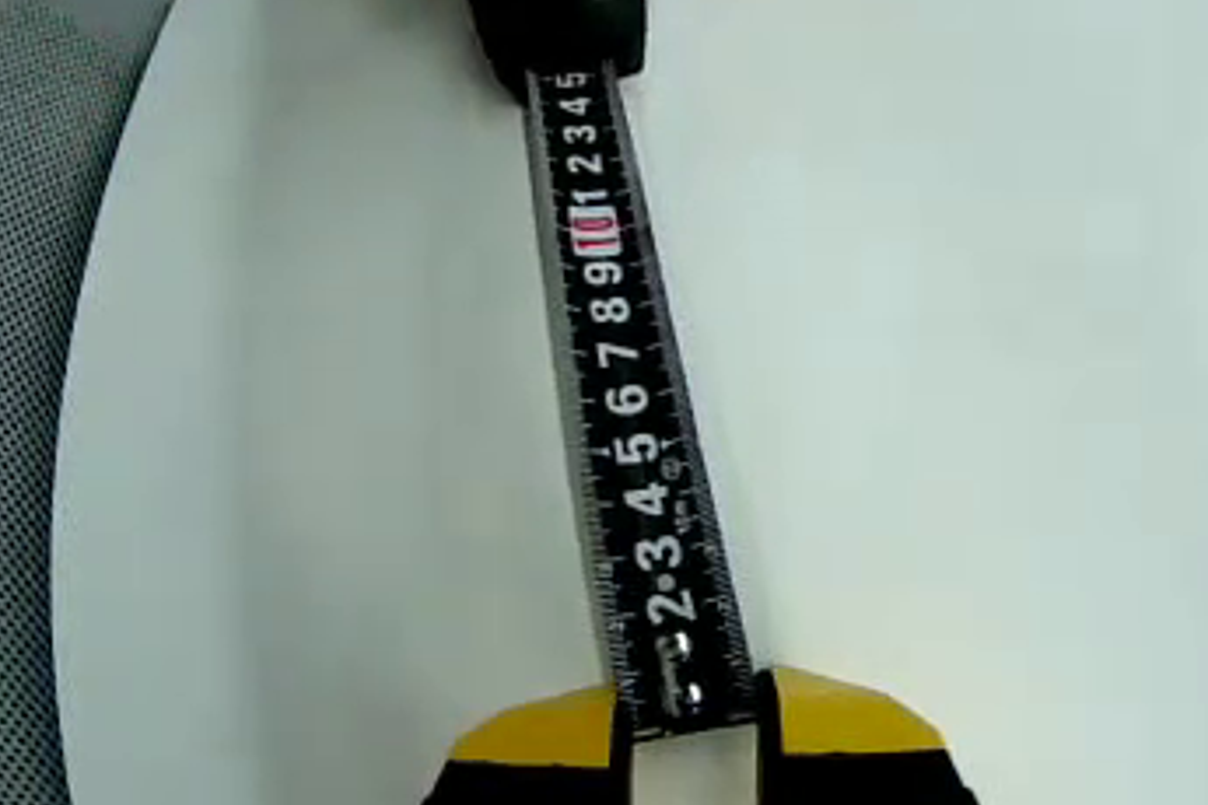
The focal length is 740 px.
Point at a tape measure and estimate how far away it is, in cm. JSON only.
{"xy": [660, 565], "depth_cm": 11.8}
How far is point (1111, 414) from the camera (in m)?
0.142
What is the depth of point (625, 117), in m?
0.171
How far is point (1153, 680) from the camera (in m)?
0.117
